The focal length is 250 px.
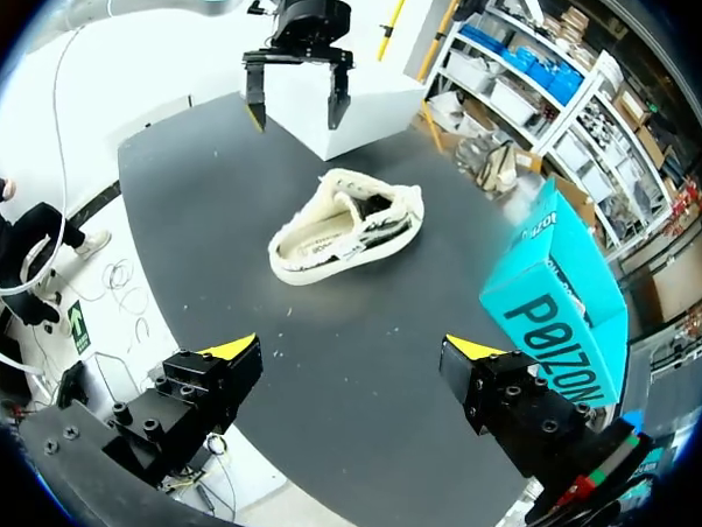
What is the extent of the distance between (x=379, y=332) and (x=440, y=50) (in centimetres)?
247.2

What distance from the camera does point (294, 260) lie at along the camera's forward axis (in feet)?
1.036

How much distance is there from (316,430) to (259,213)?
321 millimetres

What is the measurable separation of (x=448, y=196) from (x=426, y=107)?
76.83 inches

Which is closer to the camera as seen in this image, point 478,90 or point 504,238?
point 504,238

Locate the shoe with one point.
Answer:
(346,223)

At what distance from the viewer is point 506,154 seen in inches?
54.72

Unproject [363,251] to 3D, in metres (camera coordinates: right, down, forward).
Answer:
(0.016, -0.017, 0.331)

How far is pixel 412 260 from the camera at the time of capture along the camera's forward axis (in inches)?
15.47

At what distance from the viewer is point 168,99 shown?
2.166 feet

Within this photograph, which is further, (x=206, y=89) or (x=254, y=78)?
(x=206, y=89)

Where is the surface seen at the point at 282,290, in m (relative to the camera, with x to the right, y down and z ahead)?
(-0.091, 0.037, 0.320)

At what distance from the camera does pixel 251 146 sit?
42.3 cm

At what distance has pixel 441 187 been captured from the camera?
1.653 feet

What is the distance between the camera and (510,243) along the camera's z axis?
46.2 cm

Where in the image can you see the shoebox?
(556,294)

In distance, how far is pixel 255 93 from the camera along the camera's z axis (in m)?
0.207

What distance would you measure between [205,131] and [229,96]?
17.8 centimetres

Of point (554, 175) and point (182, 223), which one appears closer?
point (182, 223)
